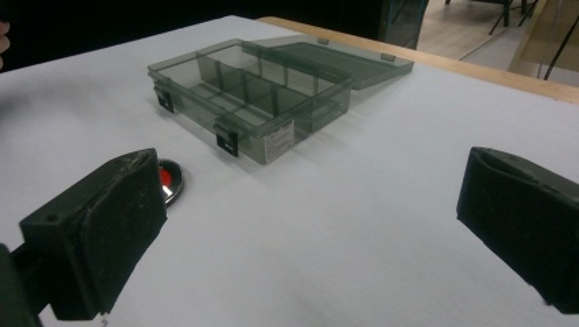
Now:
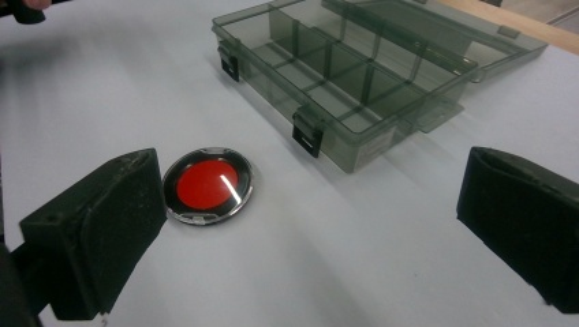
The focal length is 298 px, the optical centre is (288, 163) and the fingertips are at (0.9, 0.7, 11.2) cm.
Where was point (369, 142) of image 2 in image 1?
[271, 135]
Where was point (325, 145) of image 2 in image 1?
[242, 145]
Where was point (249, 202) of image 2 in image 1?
[181, 193]
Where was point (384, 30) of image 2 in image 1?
[288, 62]
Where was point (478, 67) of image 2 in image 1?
[355, 77]
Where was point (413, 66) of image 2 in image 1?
[313, 85]
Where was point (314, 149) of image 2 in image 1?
[234, 150]
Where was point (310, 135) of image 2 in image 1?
[227, 137]
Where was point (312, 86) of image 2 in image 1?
[235, 109]
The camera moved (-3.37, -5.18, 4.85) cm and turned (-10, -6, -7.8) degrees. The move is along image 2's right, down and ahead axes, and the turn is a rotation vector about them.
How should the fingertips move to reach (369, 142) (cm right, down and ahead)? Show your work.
Match in image 1: (271, 135)
Lens distortion: small
Without the rotation = (271, 135) rotated by (10, 6, 7.8) degrees = (310, 81)
Parallax in y = 81 - 142 = -61 px
Pixels from centre = 81 - 163 = -82 px
Depth = (focal length × move down - pixels from centre × move ahead) / parallax = (298 × (-5.18) - (-82) × 4.85) / (-61) = (-1543.64 - (-397.7)) / (-61) = -1145.94 / (-61) = 18.8 cm
Right of the camera = (x - centre x) × depth / focal length = (369 - 288) × 18.8 / 298 = 5.1 cm
Down from the camera = (y - centre y) × depth / focal length = (142 - 163) × 18.8 / 298 = -1.3 cm
Offset = (right, down, depth) - fingertips = (5.1, -1.3, 18.8) - (0.9, 0.7, 11.2) = (4.2, -2.0, 7.6) cm
Between the fingers? no
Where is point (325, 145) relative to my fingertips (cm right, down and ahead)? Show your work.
Match in image 1: (242, 145)
Lens distortion: small
Without the rotation = (242, 145) rotated by (10, 6, 7.8) degrees = (279, 88)
Parallax in y = 88 - 145 = -57 px
Pixels from centre = 88 - 163 = -75 px
Depth = (focal length × move down - pixels from centre × move ahead) / parallax = (298 × (-5.18) - (-75) × 4.85) / (-57) = (-1543.64 - (-363.75)) / (-57) = -1179.89 / (-57) = 20.7 cm
Right of the camera = (x - centre x) × depth / focal length = (325 - 288) × 20.7 / 298 = 2.6 cm
Down from the camera = (y - centre y) × depth / focal length = (145 - 163) × 20.7 / 298 = -1.3 cm
Offset = (right, down, depth) - fingertips = (2.6, -1.3, 20.7) - (0.9, 0.7, 11.2) = (1.7, -2.0, 9.5) cm
Between the fingers? no
